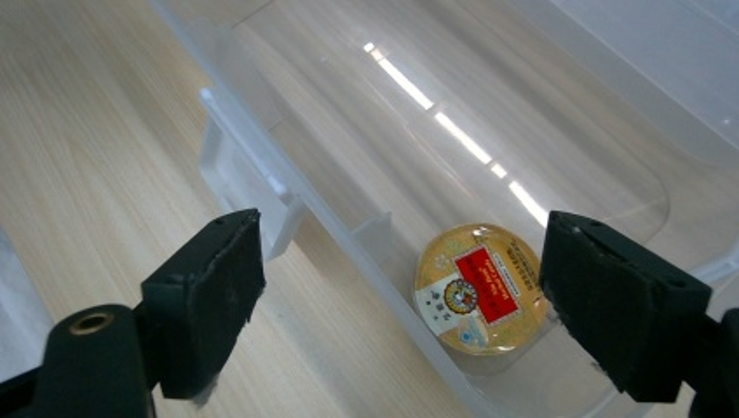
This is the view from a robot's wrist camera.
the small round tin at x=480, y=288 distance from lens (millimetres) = 198
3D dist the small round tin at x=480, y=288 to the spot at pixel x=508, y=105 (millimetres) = 134
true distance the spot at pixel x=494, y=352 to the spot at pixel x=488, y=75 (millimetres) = 185
